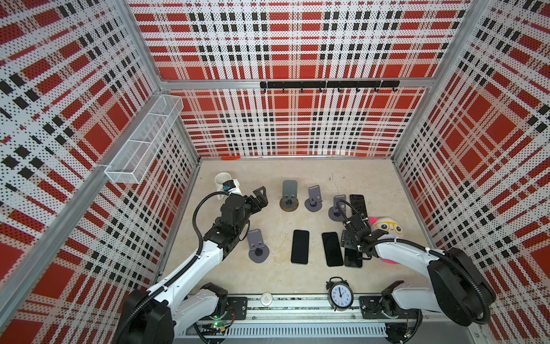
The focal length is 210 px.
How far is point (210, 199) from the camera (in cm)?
71.1
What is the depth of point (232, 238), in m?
0.597
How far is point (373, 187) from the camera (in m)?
1.094
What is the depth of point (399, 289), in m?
0.631
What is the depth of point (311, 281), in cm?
81.0
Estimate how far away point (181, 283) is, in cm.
45.3
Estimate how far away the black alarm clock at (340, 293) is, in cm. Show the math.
Opposite edges: (328, 296), (352, 290)
Actual size ≈ 9.1 cm
Size in pixels = √((352 - 328)² + (296 - 290)²) = 25 px
Distance = focal length × actual size / size in pixels = 210 × 9.1 / 25 = 76.4 cm
